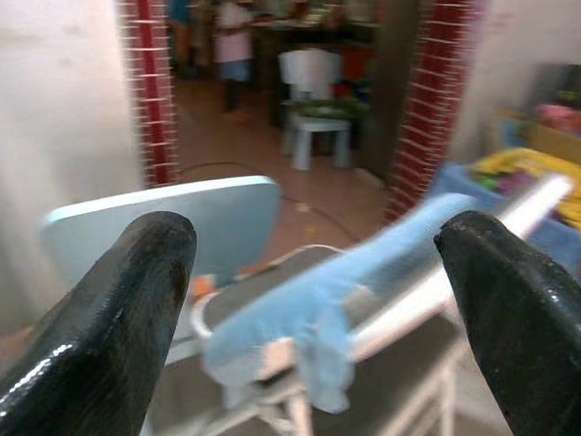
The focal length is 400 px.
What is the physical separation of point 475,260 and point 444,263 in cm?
1.8

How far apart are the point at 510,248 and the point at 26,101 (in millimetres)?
976

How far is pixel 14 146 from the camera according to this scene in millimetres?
827

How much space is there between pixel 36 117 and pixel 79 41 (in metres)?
0.19

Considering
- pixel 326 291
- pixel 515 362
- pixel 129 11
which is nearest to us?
pixel 515 362

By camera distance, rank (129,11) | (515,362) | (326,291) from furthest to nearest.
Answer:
(129,11) > (326,291) > (515,362)

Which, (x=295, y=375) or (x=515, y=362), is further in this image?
(x=295, y=375)

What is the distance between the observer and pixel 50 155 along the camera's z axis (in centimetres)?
86.2

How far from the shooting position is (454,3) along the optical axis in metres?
1.18

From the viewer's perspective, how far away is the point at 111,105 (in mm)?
869

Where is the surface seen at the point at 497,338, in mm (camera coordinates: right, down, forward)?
(41, 24, 78)

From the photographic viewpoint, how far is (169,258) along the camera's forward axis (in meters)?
0.08

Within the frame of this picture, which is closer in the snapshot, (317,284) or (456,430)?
(317,284)

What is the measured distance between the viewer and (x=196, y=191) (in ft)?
2.08

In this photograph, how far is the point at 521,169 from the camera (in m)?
1.24

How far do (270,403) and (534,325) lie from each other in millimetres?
518

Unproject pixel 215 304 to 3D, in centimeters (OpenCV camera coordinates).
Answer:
(-14.3, 16.4, 74.1)

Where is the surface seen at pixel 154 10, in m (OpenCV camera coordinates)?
(-0.285, -0.433, 0.797)

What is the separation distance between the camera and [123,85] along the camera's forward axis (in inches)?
33.94

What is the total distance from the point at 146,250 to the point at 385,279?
42.2 cm

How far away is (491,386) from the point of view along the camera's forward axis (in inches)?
3.19

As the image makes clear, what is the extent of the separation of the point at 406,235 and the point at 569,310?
18.88 inches

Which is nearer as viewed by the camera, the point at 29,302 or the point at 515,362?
the point at 515,362
